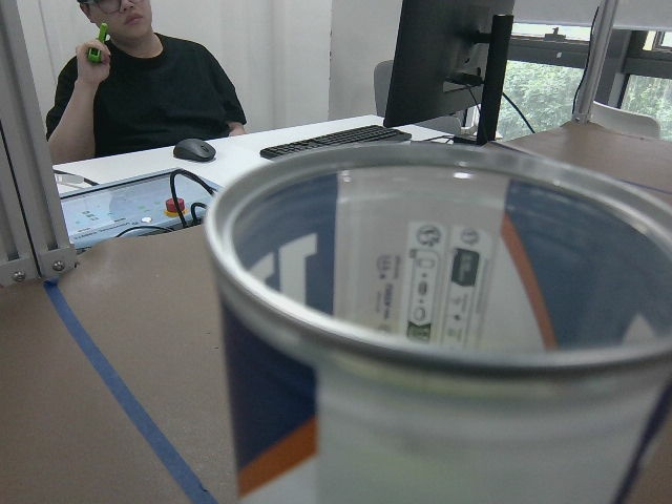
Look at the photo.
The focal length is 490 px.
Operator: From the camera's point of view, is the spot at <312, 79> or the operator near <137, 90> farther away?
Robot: spot at <312, 79>
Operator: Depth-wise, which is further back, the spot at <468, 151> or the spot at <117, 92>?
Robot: spot at <117, 92>
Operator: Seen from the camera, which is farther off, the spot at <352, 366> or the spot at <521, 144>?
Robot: spot at <521, 144>
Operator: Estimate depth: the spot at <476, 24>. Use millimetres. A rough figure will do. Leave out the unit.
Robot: 1018
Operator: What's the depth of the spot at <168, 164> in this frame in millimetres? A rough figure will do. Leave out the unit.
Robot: 1103
